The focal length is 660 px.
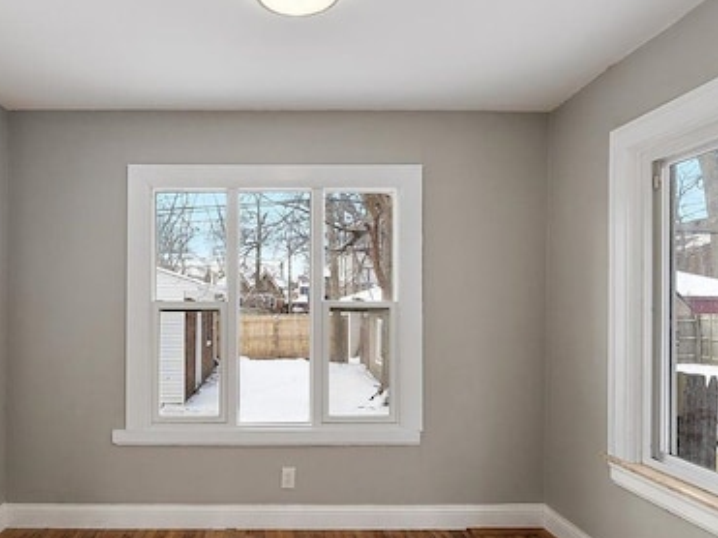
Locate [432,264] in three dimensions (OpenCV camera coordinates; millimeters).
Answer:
(431, -22, 4104)

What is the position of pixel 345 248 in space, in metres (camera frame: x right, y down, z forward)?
(-0.10, -0.12, 4.12)

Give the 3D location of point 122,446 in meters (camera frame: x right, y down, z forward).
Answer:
(-1.43, 1.07, 3.79)

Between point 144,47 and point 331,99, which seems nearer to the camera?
point 144,47

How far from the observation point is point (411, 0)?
8.75ft

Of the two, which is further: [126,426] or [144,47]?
[126,426]

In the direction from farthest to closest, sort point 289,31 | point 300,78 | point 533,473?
point 533,473
point 300,78
point 289,31

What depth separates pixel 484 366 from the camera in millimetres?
4121

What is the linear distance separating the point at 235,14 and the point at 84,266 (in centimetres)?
191

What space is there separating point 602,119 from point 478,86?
64 centimetres

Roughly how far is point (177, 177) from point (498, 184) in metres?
1.95

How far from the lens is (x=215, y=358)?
155 inches

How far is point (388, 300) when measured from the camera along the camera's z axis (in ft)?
13.5

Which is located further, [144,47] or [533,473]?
[533,473]

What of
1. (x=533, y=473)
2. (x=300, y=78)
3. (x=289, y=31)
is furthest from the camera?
(x=533, y=473)

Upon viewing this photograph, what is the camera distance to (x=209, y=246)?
400 cm

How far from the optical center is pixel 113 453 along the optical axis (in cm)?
379

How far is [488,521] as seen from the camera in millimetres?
4053

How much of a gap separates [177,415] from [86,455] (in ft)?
1.96

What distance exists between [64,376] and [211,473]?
1.07 m

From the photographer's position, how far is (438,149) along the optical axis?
13.6ft

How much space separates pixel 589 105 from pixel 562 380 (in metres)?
1.52

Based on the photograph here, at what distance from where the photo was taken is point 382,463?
4.00 metres
